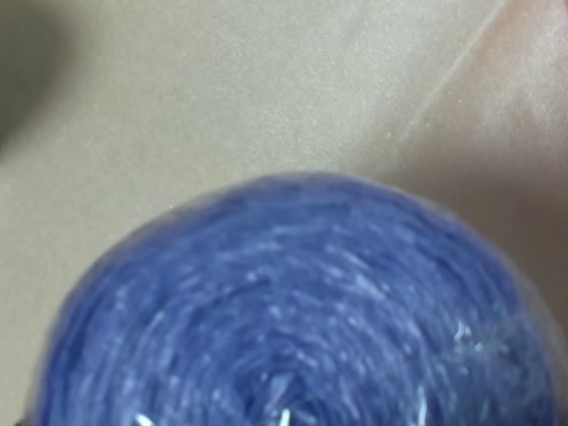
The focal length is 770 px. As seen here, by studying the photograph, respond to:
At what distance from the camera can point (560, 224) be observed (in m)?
0.20

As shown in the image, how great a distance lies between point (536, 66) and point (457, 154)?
0.104 feet

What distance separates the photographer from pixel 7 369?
19.9 cm

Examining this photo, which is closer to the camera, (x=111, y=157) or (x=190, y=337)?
(x=190, y=337)

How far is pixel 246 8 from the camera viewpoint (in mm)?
217

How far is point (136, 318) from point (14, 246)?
0.461ft

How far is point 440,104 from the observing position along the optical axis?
21.0 centimetres

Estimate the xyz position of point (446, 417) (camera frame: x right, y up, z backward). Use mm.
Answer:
(15, -19, -73)

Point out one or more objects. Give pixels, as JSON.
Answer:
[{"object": "blue twine roll", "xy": [299, 368]}]

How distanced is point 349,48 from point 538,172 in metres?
0.06

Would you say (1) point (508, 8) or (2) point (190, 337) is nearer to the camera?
(2) point (190, 337)

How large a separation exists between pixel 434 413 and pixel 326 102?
0.15m

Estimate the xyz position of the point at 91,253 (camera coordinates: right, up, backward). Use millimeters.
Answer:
(-52, -11, -204)

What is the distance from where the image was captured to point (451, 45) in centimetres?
21.3

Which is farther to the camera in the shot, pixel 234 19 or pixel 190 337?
pixel 234 19

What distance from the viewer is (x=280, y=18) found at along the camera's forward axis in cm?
21.6

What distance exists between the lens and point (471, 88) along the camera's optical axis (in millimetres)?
210

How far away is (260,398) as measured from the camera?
2.89 inches
